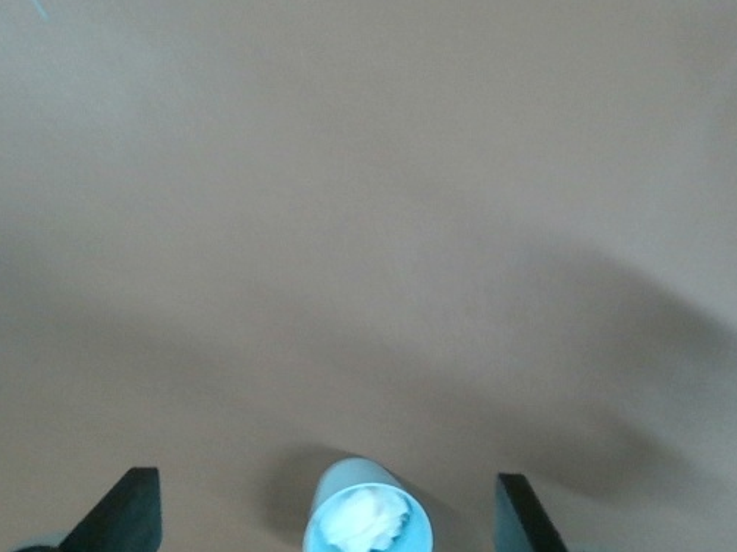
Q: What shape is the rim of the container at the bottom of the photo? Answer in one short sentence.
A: The rim is round.
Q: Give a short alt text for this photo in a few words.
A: Light blue cup between dark gripper fingers
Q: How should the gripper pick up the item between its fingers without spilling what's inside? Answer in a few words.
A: Grip the sides gently, keep upright
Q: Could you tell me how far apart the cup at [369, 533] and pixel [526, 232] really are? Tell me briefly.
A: The actual distance between the cup at [369, 533] and pixel [526, 232] is close to 24.2 cm.
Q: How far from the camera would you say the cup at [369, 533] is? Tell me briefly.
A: Measured from the camera, the cup at [369, 533] is 38.3 cm away.
